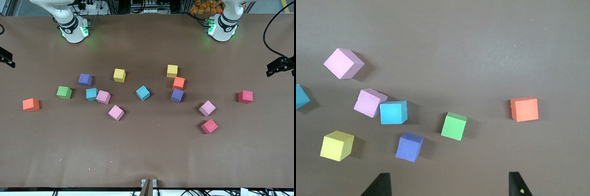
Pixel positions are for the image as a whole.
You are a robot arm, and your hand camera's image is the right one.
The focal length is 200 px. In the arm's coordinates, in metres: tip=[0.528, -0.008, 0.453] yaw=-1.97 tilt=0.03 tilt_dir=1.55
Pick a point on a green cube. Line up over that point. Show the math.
Green cube: at (453, 126)
Spot straight below the gripper: (463, 102)
Offset right in the picture: about -0.026 m
Offset up in the picture: about -0.062 m
Picture right, in the arm's axes = (cos(yaw), sin(yaw)) = (cos(-1.97), sin(-1.97)) = (-0.389, -0.921)
Picture up, in the arm's axes = (-sin(yaw), cos(yaw)) = (0.921, -0.389)
Move = offset right * picture right + offset up * picture up = -0.026 * (-0.389, -0.921) + (-0.062) * (0.921, -0.389) = (-0.047, 0.048) m
Target = tip + move = (0.528, -0.008) + (-0.047, 0.048) = (0.481, 0.040) m
Length of the move = sqrt((-0.047)^2 + 0.048^2) = 0.067 m
Already lined up (within 0.02 m)? 0.067 >= 0.02, so no
